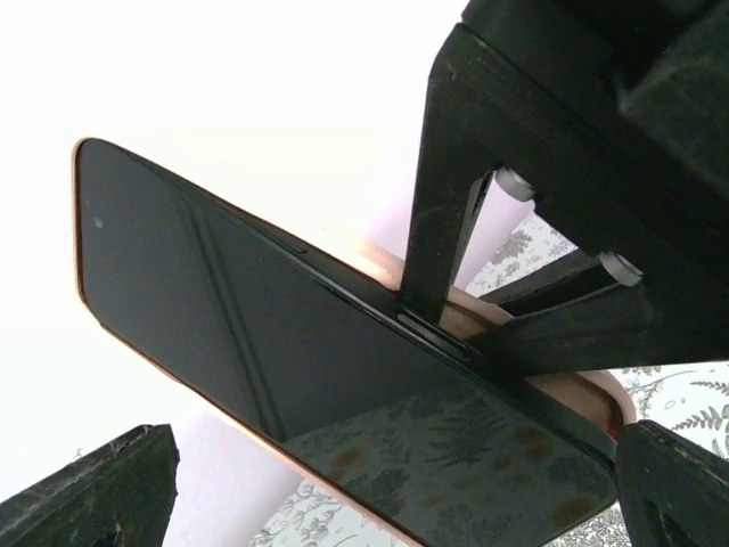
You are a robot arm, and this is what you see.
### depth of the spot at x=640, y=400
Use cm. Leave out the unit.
35.5

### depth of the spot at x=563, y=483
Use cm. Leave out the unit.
10.3

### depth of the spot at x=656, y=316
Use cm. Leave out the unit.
7.4

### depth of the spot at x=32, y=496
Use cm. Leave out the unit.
6.6

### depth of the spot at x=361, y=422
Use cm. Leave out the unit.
12.2

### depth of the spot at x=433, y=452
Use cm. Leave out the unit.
11.6

